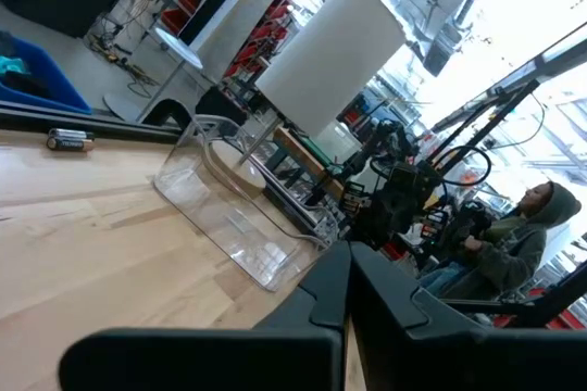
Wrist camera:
The black-and-silver battery located at column 58, row 142 lies at roughly 37.1 cm from the camera.
Measured left/right from the fingertips, the black-and-silver battery located at column 58, row 142 sits 29.0 cm to the left.
